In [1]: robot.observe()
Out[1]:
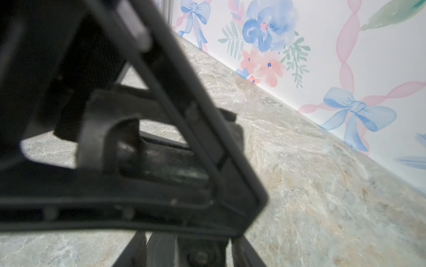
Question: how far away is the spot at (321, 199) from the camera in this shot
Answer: 40.3 cm

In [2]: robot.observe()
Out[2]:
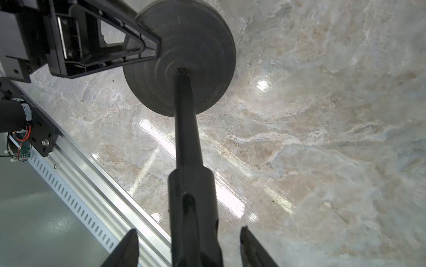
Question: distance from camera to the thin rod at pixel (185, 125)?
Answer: 11.6 cm

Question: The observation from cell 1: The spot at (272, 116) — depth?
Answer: 53.8 cm

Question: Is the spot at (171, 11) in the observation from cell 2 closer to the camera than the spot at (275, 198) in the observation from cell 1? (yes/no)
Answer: yes

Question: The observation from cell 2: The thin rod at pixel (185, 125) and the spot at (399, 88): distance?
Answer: 25.6 cm

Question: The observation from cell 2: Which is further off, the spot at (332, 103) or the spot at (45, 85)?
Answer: the spot at (45, 85)

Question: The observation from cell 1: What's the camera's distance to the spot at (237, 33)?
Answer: 60.7 cm

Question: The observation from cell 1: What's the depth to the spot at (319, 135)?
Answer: 53.4 cm

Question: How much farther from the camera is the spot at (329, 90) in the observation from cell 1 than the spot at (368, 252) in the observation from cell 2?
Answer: 27.3 cm

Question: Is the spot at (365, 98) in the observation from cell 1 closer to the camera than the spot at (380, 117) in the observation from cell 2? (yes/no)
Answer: no

